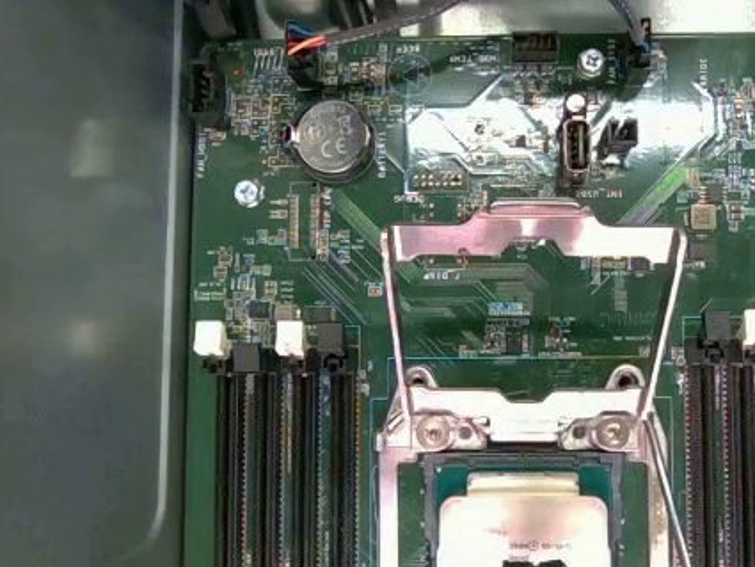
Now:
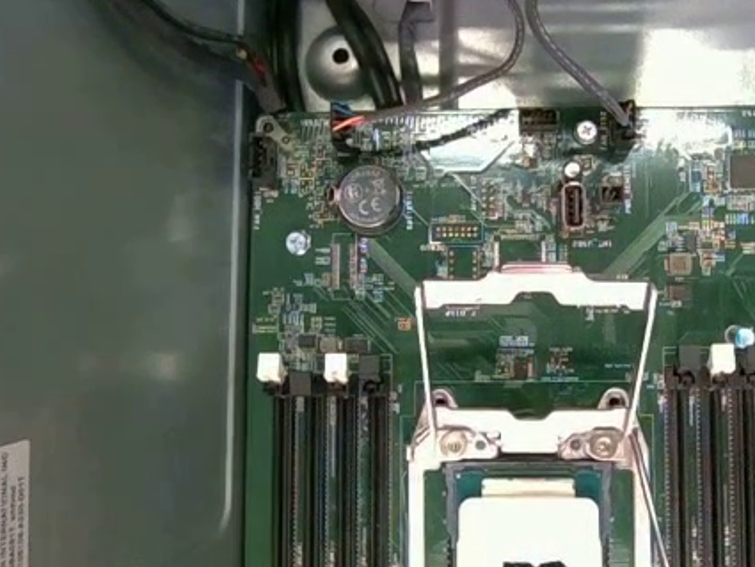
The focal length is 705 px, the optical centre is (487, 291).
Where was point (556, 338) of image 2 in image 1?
[557, 306]
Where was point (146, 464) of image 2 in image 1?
[37, 454]
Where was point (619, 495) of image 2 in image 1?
[631, 492]
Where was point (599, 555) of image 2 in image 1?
[608, 564]
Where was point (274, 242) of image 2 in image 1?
[220, 192]
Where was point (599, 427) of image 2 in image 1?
[607, 411]
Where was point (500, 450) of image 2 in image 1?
[488, 439]
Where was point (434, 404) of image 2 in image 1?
[409, 383]
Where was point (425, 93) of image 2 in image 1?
[401, 16]
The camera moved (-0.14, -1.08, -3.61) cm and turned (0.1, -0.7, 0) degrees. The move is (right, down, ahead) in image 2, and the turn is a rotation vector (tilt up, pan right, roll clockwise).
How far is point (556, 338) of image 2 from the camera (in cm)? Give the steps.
Match in image 1: (557, 306)
Lens distortion: small
With the camera's turn undone = (557, 306) rotated by (-0.1, 0.7, 0) degrees = (566, 307)
Parallax in y = 307 - 338 = -31 px
Pixels from centre = 307 - 291 = 16 px
Depth = (focal length * move down - pixels from centre * move ahead) / parallax = (705 * (-1.08) - 16 * (-3.61)) / (-31) = (-761.4 - (-57.76)) / (-31) = -703.64 / (-31) = 22.7 cm
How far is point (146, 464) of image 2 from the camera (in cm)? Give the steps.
Match in image 1: (37, 454)
Lens distortion: small
With the camera's turn undone = (37, 454) rotated by (-0.1, 0.7, 0) degrees = (49, 454)
Parallax in x = 49 - 146 = -97 px
Pixels from centre = 49 - 487 = -438 px
Depth = (focal length * move right - pixels from centre * move ahead) / parallax = (705 * (-0.14) - (-438) * (-3.61)) / (-97) = (-98.7 - 1581.18) / (-97) = -1679.88 / (-97) = 17.3 cm
